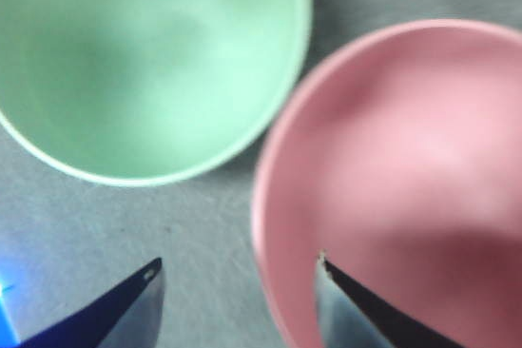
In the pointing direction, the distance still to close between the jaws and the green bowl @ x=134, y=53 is 14.4 centimetres.
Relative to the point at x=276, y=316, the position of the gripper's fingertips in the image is higher.
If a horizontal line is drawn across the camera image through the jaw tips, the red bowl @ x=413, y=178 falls above it.
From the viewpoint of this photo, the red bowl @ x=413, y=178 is 23.0 centimetres away.
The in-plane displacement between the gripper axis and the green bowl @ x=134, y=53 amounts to 6.1 centimetres to the left and 5.4 centimetres up.
